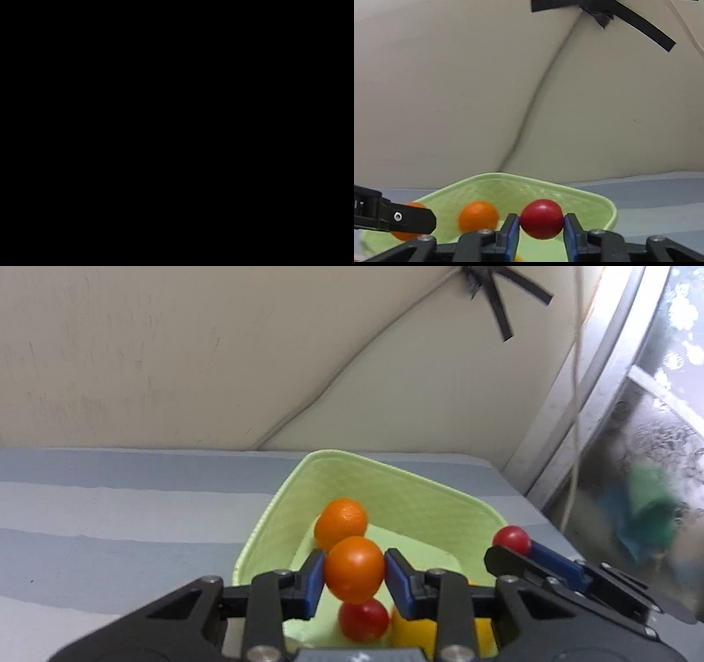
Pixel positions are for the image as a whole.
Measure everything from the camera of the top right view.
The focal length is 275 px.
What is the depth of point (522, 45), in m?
0.342
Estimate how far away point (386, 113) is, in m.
0.392
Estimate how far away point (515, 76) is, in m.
0.357
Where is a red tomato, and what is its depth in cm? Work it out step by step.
Location: (541, 218)
Endpoints: (541, 198), (541, 239)
Size in the image = 239 - 198 = 41 px
Actual size: about 2.2 cm
Depth = focal length * actual size / size in the image = 275 * 2.2 / 41 = 14.8 cm
